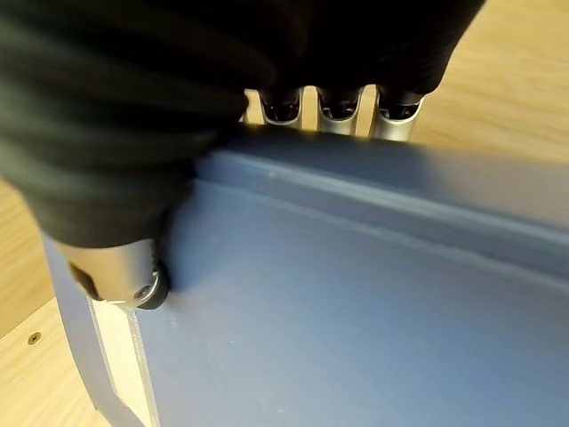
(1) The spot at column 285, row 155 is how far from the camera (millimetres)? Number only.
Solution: 61
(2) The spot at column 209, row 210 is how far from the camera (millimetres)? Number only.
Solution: 70
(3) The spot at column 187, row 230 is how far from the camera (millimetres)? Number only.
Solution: 76
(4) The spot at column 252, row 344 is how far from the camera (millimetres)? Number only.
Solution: 78
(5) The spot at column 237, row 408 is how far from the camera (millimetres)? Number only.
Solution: 93
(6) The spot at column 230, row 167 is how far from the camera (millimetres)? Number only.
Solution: 62
